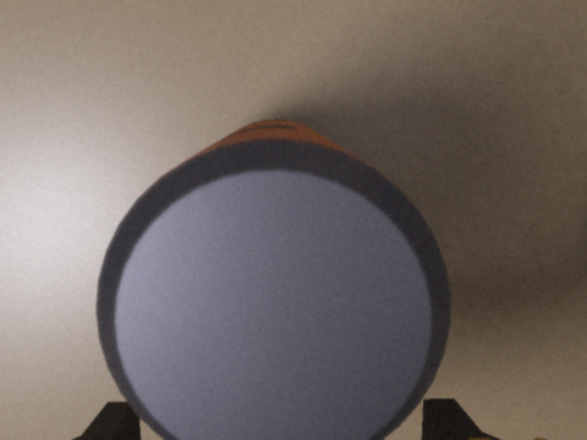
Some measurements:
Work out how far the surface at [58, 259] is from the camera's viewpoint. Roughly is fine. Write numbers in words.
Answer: Twenty-one centimetres
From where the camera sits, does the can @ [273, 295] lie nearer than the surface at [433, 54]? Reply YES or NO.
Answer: YES
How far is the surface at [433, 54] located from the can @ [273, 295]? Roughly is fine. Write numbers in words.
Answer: Fifteen centimetres
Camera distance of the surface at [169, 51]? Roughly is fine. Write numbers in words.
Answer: Twenty centimetres
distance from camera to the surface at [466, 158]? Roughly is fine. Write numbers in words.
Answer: Twenty-one centimetres
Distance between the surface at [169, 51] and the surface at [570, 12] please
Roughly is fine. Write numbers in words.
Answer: Fourteen centimetres
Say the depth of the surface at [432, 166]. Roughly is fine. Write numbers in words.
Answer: Twenty-one centimetres
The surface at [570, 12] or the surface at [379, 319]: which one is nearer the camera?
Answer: The surface at [379, 319]
